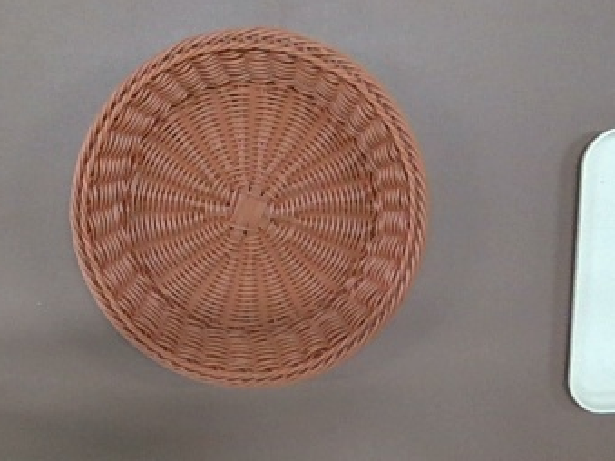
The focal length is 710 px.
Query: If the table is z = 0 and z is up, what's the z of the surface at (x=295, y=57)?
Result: It's 51 mm up.
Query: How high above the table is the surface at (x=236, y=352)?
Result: It's 31 mm up.
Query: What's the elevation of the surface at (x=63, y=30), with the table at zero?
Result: Its height is 0 mm.
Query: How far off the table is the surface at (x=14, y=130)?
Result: Its height is 0 mm.
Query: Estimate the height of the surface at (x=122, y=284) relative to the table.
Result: Its height is 32 mm.
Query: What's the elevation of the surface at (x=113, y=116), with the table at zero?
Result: Its height is 55 mm.
